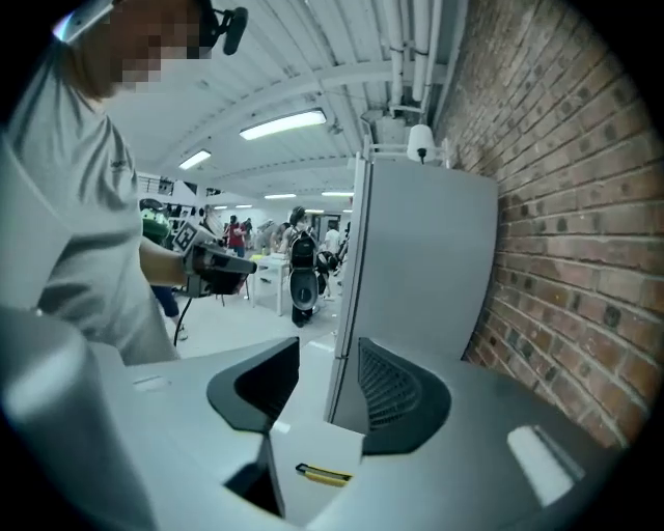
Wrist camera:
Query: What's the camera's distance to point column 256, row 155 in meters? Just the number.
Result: 2.78
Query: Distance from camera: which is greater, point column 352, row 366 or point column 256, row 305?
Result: point column 256, row 305
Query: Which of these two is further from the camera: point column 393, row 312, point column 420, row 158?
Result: point column 420, row 158
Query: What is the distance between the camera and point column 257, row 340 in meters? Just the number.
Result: 1.56
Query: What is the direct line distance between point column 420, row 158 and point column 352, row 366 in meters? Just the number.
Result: 1.12
